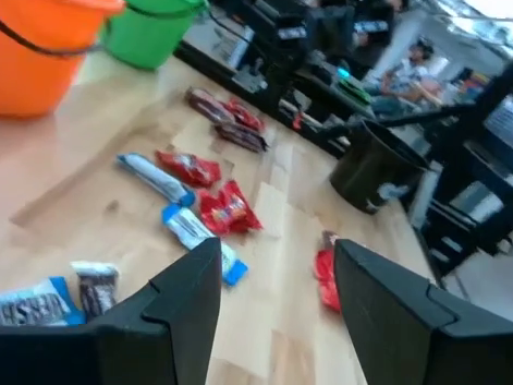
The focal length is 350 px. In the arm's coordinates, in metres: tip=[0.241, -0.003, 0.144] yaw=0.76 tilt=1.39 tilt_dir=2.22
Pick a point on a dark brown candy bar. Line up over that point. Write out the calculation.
Dark brown candy bar: at (97, 274)
Where the gripper would land: below the image
Offset right in the image ≈ -0.046 m
Offset up in the image ≈ 0.087 m
Image right, in the arm's axes = (cos(yaw), sin(yaw)) = (cos(0.76), sin(0.76)) = (0.725, 0.689)
Image up, in the arm's axes = (-sin(yaw), cos(yaw)) = (-0.689, 0.725)
Move = offset right · image right + offset up · image up = -0.046 · (0.725, 0.689) + 0.087 · (-0.689, 0.725) = (-0.093, 0.031) m
Target = tip + move = (0.241, -0.003) + (-0.093, 0.031) = (0.148, 0.028) m
Distance to move = √((-0.093)² + 0.031²) = 0.098 m
Lined up before moving (within 0.02 m)? 0.098 ≥ 0.02, so no
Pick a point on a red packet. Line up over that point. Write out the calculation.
Red packet: at (196, 171)
Where the gripper would land: below the image
Offset right in the image ≈ 0.002 m
Offset up in the image ≈ 0.268 m
Image right, in the arm's axes = (cos(yaw), sin(yaw)) = (cos(0.76), sin(0.76)) = (0.725, 0.689)
Image up, in the arm's axes = (-sin(yaw), cos(yaw)) = (-0.689, 0.725)
Move = offset right · image right + offset up · image up = 0.002 · (0.725, 0.689) + 0.268 · (-0.689, 0.725) = (-0.183, 0.196) m
Target = tip + move = (0.241, -0.003) + (-0.183, 0.196) = (0.058, 0.193) m
Distance to move = √((-0.183)² + 0.196²) = 0.268 m
Lined up before moving (within 0.02 m)? 0.268 ≥ 0.02, so no
